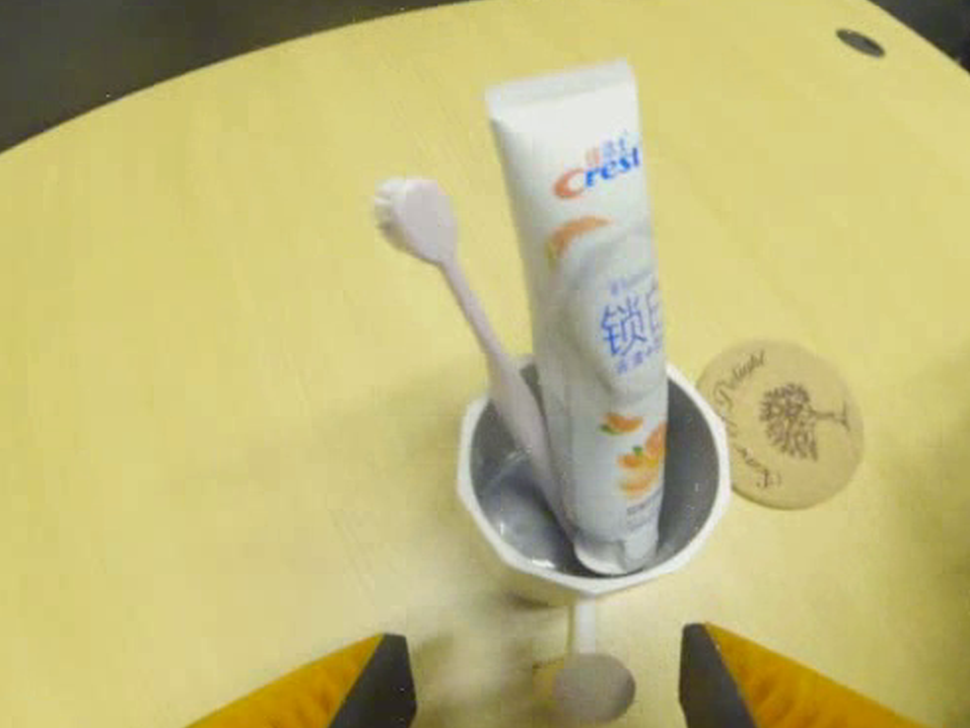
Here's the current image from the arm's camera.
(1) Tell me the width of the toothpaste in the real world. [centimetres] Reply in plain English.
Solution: About 3.1 cm across.
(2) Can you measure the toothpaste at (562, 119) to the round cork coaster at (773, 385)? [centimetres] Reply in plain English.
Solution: They're about 22.6 cm apart.
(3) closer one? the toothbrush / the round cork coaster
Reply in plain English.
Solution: The nearer one is the toothbrush.
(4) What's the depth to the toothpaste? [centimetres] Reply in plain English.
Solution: 11.7 cm from the camera.
